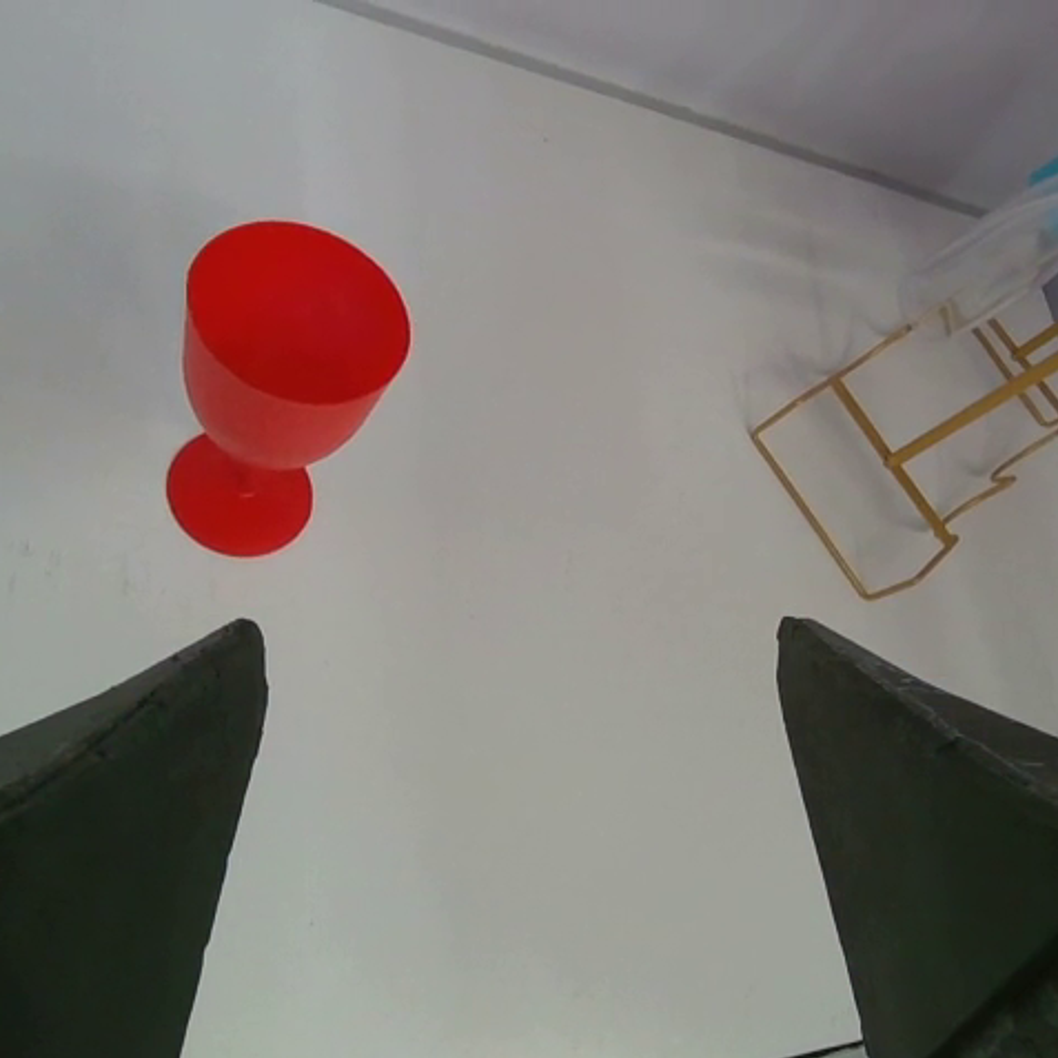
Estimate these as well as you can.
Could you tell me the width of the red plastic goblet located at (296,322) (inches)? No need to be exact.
Somewhere near 3 inches.
